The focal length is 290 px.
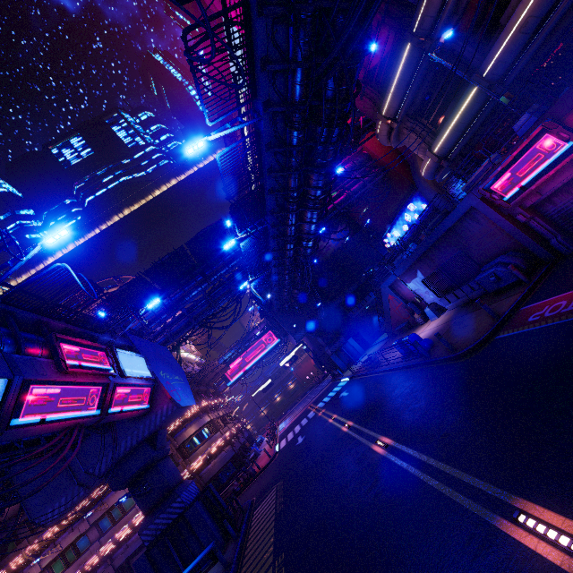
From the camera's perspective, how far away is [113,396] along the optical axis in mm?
13391

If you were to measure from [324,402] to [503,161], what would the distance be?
27.3m

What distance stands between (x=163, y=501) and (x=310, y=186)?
19965mm

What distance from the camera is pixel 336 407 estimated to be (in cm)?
2428

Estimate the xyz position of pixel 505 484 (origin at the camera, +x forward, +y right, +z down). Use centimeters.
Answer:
(555, 424, 384)

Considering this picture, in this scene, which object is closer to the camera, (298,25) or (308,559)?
(298,25)

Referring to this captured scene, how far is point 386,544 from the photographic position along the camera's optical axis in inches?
263

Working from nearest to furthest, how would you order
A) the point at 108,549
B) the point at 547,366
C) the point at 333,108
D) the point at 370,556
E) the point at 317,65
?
1. the point at 370,556
2. the point at 547,366
3. the point at 317,65
4. the point at 333,108
5. the point at 108,549

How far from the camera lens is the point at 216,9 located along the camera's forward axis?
96.6 ft

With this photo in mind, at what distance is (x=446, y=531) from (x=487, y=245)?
1421 cm

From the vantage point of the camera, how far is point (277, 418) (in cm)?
6538

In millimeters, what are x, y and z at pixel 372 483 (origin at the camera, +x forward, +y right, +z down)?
(9500, 2835, 6516)

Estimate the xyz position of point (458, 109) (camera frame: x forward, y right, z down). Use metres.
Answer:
(16.86, 10.14, -10.41)

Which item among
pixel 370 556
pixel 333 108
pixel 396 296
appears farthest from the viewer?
pixel 396 296

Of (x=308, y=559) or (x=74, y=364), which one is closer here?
(x=308, y=559)

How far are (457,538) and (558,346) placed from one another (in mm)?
5734

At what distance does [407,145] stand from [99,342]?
2542 cm

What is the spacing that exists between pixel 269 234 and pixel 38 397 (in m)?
14.6

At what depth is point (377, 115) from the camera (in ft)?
69.6

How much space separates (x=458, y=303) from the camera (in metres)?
19.1

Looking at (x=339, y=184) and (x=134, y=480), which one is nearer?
(x=134, y=480)

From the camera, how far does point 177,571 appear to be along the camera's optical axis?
15.1 meters

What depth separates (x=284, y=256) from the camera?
24172 mm
